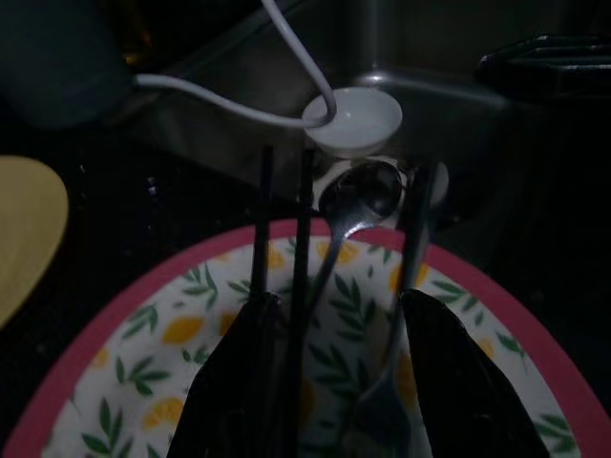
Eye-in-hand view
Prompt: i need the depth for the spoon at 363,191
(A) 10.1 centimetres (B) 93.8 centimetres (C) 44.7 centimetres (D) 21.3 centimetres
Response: D

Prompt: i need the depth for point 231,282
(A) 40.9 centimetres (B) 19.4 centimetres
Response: B

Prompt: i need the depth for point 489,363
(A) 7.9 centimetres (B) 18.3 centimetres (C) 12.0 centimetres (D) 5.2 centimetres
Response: A

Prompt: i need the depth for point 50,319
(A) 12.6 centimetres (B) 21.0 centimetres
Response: B

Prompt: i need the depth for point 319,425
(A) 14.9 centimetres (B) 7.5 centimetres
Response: A

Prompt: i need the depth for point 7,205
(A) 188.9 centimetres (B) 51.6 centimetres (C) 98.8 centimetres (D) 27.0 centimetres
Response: D

